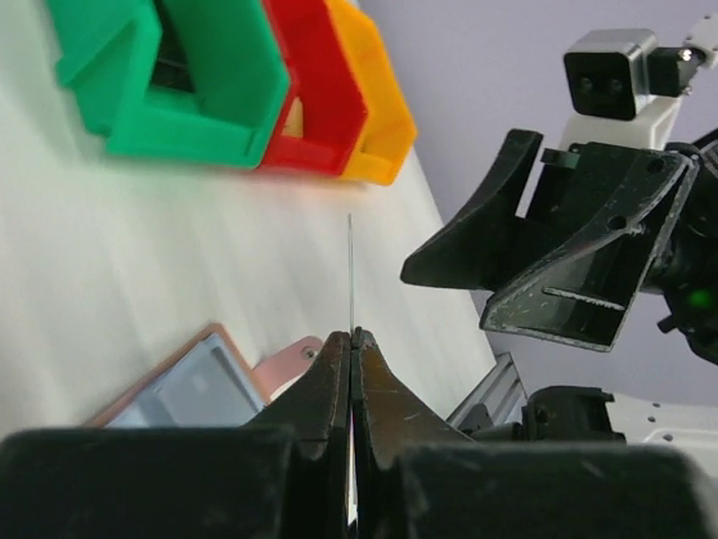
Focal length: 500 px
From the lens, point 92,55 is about 26.2 cm away.
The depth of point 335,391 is 9.6 cm.
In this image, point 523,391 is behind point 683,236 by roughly 50.1 cm.
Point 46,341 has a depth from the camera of 22.5 cm.
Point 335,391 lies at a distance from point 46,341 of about 19.0 cm.
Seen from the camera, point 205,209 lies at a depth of 34.5 cm.
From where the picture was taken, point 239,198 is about 38.1 cm away.
